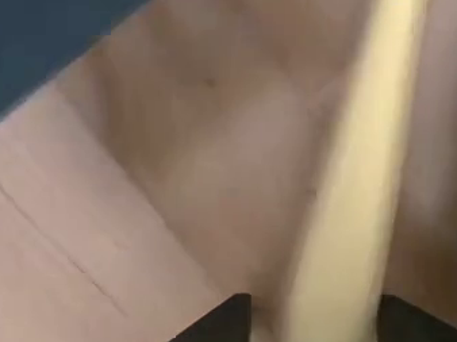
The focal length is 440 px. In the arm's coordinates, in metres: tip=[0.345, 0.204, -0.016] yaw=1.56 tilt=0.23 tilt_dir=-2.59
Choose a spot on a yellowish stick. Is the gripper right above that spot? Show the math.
Yellowish stick: at (330, 303)
Spot straight below the gripper: (322, 312)
Gap right in the image ≈ 0.002 m
Gap up in the image ≈ 0.005 m
Image right, in the arm's axes = (cos(yaw), sin(yaw)) = (cos(1.56), sin(1.56)) = (0.011, 1.000)
Image up, in the arm's axes = (-sin(yaw), cos(yaw)) = (-1.000, 0.011)
Move = gap right × image right + gap up × image up = 0.002 × (0.011, 1.000) + 0.005 × (-1.000, 0.011) = (-0.005, 0.002) m
New position = tip + move = (0.345, 0.204) + (-0.005, 0.002) = (0.340, 0.206) m
Distance to move = √((-0.005)² + 0.002²) = 0.005 m
Lined up (within 0.02 m)? 0.005 < 0.02, so yes
